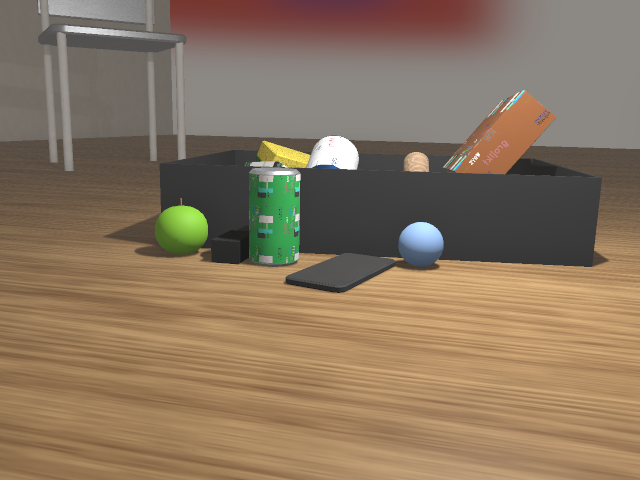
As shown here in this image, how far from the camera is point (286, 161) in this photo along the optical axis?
3.298ft

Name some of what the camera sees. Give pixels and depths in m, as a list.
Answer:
- box (502,136): 0.938 m
- phone (340,272): 0.728 m

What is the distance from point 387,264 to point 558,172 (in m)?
0.396

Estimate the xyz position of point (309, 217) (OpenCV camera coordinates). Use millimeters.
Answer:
(-15, -31, 854)

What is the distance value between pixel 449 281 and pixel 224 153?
59.9 centimetres

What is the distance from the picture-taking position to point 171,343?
0.513m

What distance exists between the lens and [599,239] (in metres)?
1.018

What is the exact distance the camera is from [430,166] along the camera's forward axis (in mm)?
1208

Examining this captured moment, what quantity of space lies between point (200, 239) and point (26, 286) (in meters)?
0.228

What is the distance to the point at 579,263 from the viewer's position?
82.1 cm

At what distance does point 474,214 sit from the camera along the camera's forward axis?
82.6cm

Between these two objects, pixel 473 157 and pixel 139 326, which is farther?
pixel 473 157

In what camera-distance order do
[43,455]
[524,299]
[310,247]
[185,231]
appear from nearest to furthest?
[43,455], [524,299], [185,231], [310,247]

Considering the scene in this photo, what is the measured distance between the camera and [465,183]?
32.25 inches

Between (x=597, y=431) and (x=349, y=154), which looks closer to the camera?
(x=597, y=431)

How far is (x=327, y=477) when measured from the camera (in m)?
0.326

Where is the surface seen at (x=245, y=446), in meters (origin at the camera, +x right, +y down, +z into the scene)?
(-0.043, 0.120, 0.355)

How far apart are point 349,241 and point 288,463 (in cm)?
53.3
